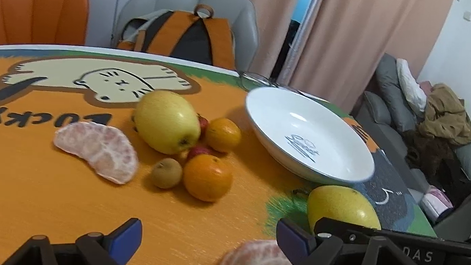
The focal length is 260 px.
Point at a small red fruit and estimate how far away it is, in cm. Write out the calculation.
Position in the image: (198, 150)
Edges: (187, 155), (208, 148)
Size in pixels = √((208 - 187)² + (155 - 148)²) = 22 px
True size ≈ 2.2 cm
Distance = focal length × true size / size in pixels = 260 × 2.2 / 22 = 26.0 cm
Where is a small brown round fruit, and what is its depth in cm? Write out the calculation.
Position in the image: (165, 175)
Edges: (153, 183), (180, 164)
Size in pixels = √((180 - 153)² + (183 - 164)²) = 33 px
True size ≈ 2.9 cm
Distance = focal length × true size / size in pixels = 260 × 2.9 / 33 = 22.8 cm
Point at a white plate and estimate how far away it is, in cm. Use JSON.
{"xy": [306, 138], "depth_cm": 36.6}
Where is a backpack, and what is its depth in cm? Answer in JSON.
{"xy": [198, 37], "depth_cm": 68.4}
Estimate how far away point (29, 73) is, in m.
0.315
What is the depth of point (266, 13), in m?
1.357
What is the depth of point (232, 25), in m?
0.747
